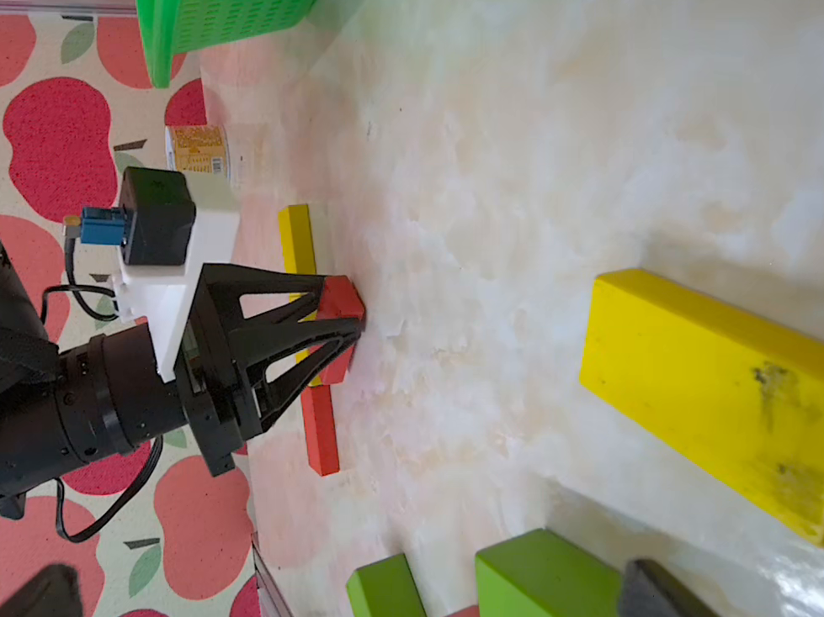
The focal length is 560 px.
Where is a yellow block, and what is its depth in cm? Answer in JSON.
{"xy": [784, 413], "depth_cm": 10.7}
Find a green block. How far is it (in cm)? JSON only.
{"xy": [380, 588], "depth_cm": 30.1}
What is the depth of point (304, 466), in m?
0.488
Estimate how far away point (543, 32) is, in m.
0.172
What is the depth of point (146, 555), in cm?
77.8
